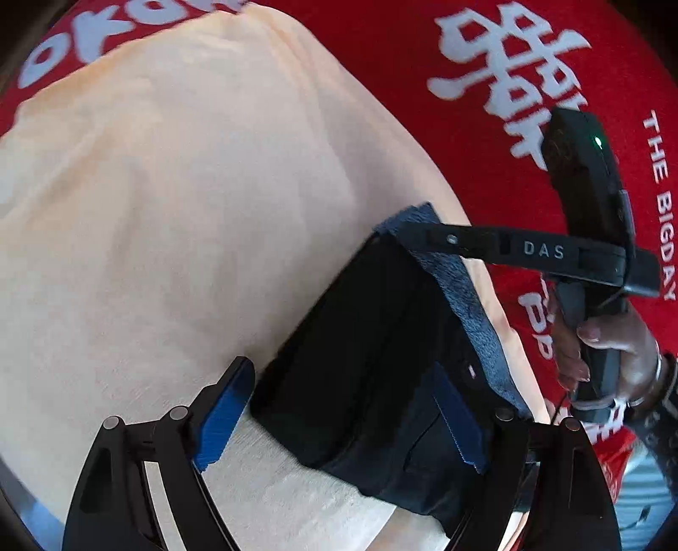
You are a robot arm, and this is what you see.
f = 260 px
Prompt: Could you check if the surface at (268,118) is closer to the camera than 20 cm? (Y/N)
Response: Y

Prompt: How far does the camera sit from the surface at (155,357)? Roughly is fine.
Response: around 10 cm

Prompt: closer to camera: the surface at (497,199) or the surface at (318,230)?
Response: the surface at (318,230)

Prompt: How far into the scene is the surface at (298,356), counting from the camera? Roughly is fine.
Response: around 14 cm

Prompt: Report the point-to-point distance between the surface at (155,357) and the surface at (298,356). Roughly is fine.
Response: around 8 cm

Prompt: Is the surface at (241,340) or is the surface at (356,181) the farther one from the camera?
Response: the surface at (356,181)

